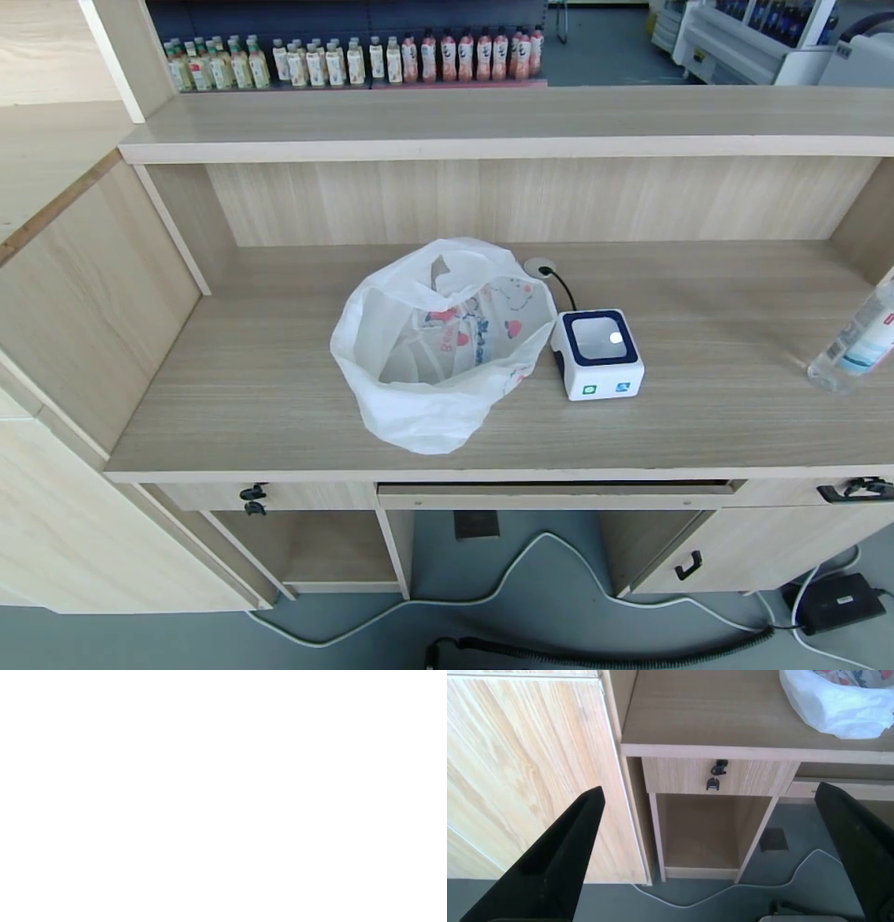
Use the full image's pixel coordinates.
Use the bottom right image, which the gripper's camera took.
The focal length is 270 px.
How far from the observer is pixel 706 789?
0.55 meters

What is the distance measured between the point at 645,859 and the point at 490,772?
1.399 feet

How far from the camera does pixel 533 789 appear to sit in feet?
1.73

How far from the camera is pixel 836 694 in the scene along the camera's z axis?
1.414 feet

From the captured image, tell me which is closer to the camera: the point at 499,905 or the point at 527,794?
the point at 499,905

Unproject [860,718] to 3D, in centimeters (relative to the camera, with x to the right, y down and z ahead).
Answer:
(31.5, -12.9, 44.4)

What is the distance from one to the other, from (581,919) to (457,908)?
39.4cm

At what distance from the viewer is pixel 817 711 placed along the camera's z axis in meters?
0.45

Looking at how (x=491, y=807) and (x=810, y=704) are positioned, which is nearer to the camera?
(x=810, y=704)

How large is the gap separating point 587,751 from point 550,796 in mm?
150

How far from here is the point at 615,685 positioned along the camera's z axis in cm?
40.8

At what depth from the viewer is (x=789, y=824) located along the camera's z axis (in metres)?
1.15

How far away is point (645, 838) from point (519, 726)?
402 mm

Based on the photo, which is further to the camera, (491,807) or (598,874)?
(598,874)

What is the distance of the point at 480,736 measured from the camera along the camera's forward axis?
0.44 meters

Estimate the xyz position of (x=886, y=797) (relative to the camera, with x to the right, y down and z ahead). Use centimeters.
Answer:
(46.9, 0.3, 57.2)

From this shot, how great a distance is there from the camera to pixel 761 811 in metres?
0.67
